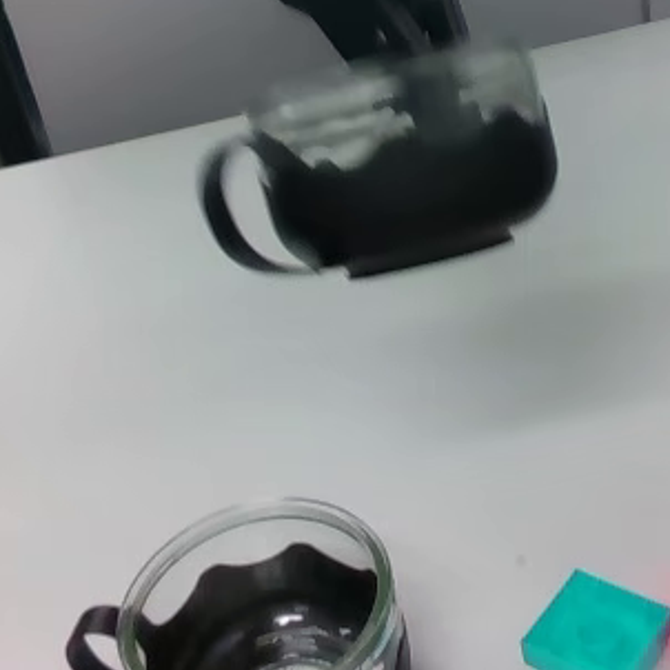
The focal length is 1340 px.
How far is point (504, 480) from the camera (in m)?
0.448
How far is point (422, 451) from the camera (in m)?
0.468
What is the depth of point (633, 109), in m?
0.653
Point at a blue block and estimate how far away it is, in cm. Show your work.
Location: (602, 633)
Edge pixels: (547, 611), (652, 664)
Apparent size = √((652 − 547)² + (664 − 611)²) = 118 px
True size ≈ 3.2 cm
Depth = focal length × true size ÷ apparent size = 1340 × 3.2 ÷ 118 = 36.3 cm
